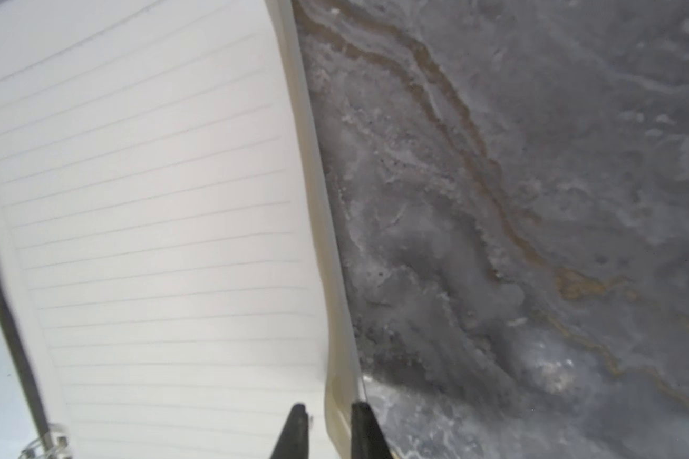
To line the gripper up with the page located at (122, 90), it should move 7 cm left and 7 cm up.
The approach depth from the fingertips to the page located at (122, 90) is about 5 cm.
